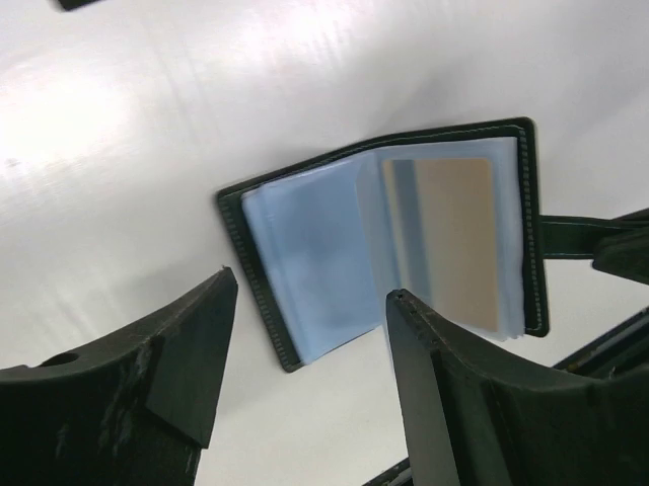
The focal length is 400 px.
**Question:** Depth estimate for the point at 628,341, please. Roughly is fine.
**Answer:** About 330 mm.

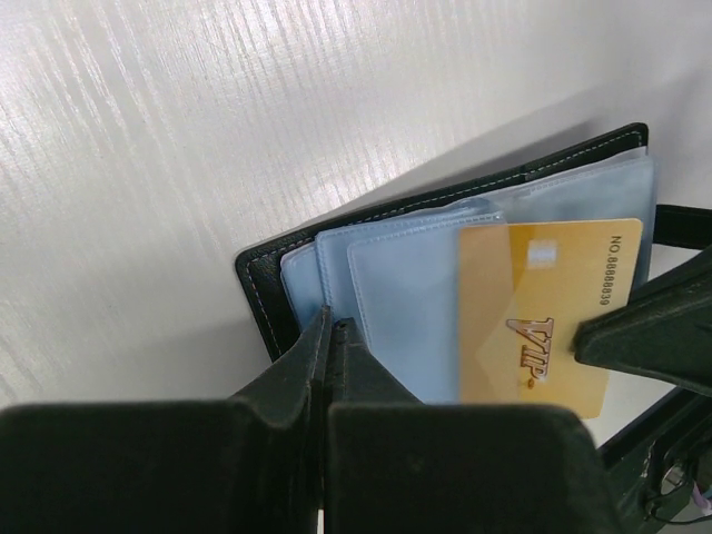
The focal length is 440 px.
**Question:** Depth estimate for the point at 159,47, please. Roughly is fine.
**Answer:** About 109 mm.

